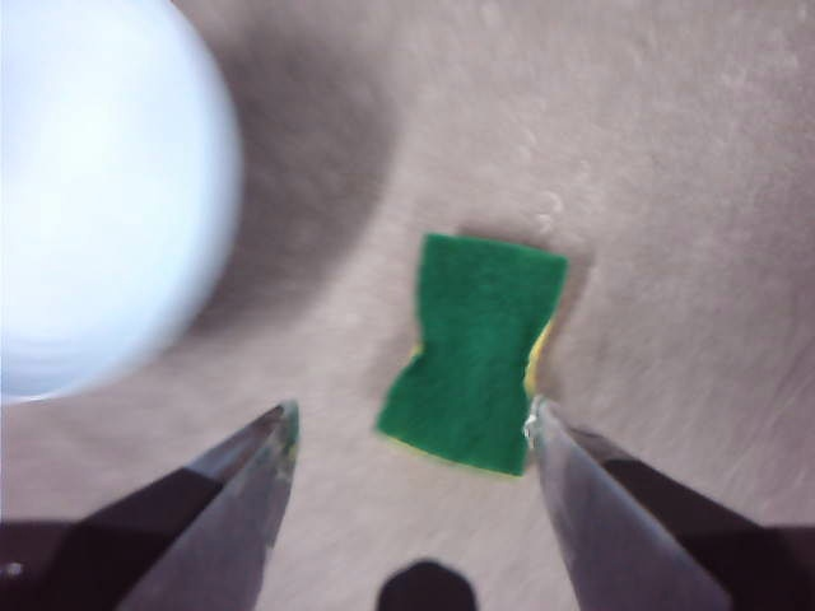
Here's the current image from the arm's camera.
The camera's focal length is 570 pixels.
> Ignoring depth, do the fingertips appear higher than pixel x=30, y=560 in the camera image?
Yes
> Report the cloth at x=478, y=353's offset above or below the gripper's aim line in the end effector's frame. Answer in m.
0.037m down
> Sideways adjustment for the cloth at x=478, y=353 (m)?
0.026m right
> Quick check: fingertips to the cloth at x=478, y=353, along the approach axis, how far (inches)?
Around 4.2in
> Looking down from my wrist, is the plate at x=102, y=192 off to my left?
Yes
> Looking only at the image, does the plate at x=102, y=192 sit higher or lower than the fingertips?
Higher
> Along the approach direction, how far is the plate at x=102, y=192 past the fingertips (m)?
Around 0.217m
